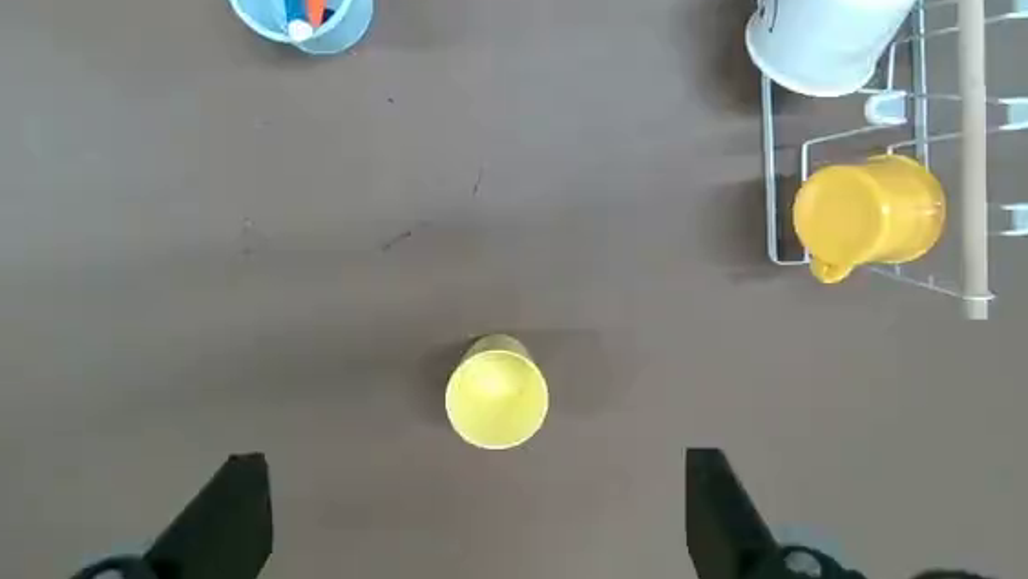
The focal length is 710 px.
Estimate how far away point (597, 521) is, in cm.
61.7
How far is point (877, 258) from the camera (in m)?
0.447
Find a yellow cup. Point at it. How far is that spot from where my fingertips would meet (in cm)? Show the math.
Where the fingertips would meet: at (483, 453), depth: about 15.6 cm
Yellow cup: at (497, 395), depth: about 55.8 cm
Ahead = object depth - fingertip depth = 55.8 - 15.6 = 40.2 cm
Right of the fingertips: about -1.1 cm
Down from the fingertips: about 9.5 cm
Straight-line distance = sqrt(ahead^2 + right^2 + down^2) = sqrt(40.2^2 + (-1.1)^2 + 9.5^2) = 41.3 cm
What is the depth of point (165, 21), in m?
0.571
